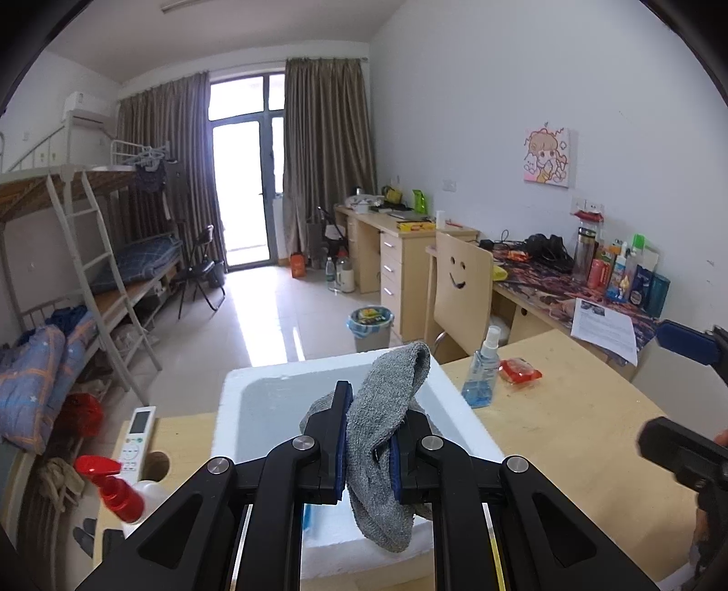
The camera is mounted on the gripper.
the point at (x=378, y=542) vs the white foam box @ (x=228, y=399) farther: the white foam box @ (x=228, y=399)
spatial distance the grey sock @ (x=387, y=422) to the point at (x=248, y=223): 145.9 inches
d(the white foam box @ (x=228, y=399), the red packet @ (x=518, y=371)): 16.9 inches
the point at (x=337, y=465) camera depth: 2.9 inches
